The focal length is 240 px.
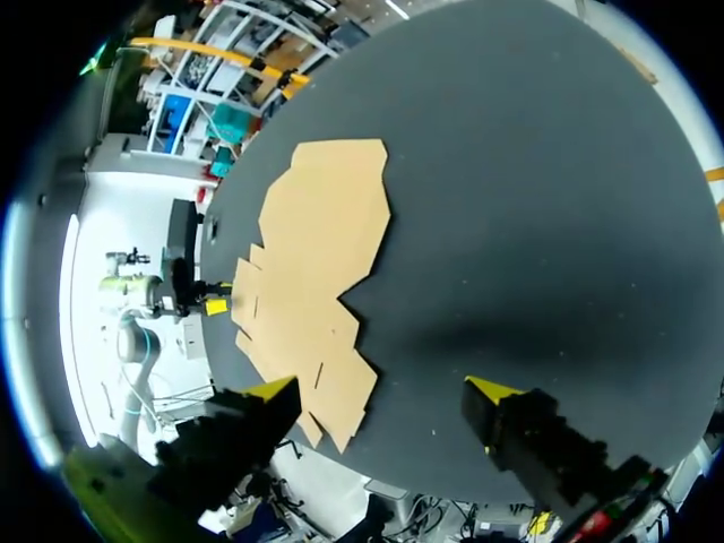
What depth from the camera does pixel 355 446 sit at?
0.252 m

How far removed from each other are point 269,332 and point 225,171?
2.925 m

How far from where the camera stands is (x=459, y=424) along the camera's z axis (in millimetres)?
178

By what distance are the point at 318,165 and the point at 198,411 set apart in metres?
2.008

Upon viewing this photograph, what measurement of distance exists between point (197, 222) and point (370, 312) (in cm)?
158.4

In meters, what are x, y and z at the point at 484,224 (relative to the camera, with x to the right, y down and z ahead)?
(0.083, -0.052, 0.169)

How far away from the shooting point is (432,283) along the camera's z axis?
7.71 inches

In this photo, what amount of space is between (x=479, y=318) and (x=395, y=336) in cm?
8.0

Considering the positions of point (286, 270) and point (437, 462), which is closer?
point (437, 462)

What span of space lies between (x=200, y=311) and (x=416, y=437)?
1.385 feet

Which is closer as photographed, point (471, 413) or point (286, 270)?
point (471, 413)

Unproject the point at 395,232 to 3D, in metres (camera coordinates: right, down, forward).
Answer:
(0.015, -0.055, 0.217)

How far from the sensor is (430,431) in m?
0.195

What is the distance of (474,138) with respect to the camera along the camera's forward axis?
16.6 cm

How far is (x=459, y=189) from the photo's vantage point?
0.179 metres

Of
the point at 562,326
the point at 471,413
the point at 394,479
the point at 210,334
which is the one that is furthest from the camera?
the point at 210,334

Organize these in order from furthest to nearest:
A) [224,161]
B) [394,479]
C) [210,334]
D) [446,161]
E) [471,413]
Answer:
[224,161] → [210,334] → [394,479] → [446,161] → [471,413]

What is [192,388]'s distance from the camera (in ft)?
7.063

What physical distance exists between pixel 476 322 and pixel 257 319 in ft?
1.181

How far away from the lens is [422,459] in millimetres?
199

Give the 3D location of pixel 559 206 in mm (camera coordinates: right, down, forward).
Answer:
(136, -64, 132)

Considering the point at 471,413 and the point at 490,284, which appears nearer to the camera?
the point at 471,413

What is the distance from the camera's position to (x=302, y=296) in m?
0.297
